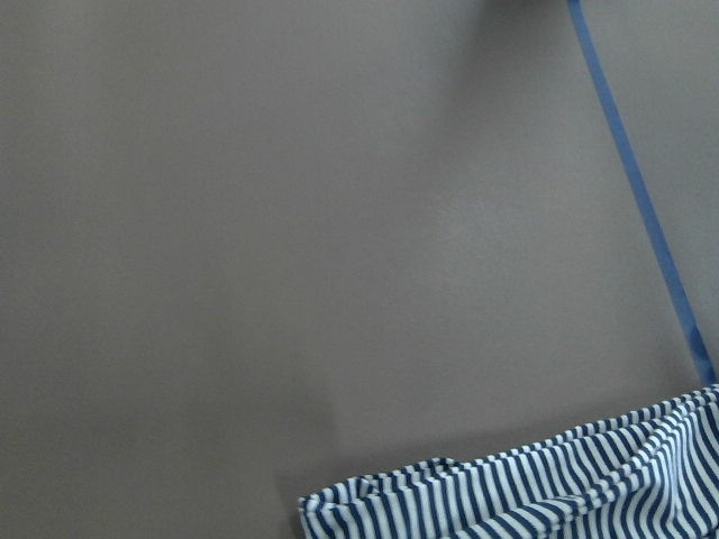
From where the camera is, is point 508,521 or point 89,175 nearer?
point 508,521

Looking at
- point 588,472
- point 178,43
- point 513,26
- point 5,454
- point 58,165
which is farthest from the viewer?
point 513,26

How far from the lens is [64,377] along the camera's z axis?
22.8 cm

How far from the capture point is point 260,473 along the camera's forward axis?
22.6cm

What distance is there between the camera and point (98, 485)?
0.215 m

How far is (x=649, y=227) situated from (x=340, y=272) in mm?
183

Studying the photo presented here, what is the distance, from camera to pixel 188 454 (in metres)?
0.224

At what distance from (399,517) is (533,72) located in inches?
10.86

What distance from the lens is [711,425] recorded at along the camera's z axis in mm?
256

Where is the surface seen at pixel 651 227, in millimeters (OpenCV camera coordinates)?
(169, -26, 302)

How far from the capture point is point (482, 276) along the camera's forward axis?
27.5 centimetres

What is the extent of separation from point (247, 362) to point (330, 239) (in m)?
0.075

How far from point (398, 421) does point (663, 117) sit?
0.866 feet

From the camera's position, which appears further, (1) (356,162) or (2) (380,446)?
(1) (356,162)

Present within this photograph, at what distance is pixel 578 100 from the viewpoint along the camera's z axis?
33.1 cm

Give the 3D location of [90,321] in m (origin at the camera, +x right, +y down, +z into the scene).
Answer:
(-0.123, 0.022, 0.238)

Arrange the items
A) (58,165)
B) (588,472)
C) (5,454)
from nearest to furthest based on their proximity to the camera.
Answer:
(5,454) < (588,472) < (58,165)

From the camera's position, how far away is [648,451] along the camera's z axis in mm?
228

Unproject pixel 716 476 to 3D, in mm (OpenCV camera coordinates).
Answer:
(171, 98, 249)

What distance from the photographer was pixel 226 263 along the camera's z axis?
25.8cm

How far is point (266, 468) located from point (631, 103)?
31.1 cm

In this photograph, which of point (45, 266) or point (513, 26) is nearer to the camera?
point (45, 266)

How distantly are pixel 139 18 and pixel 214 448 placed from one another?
0.812 feet
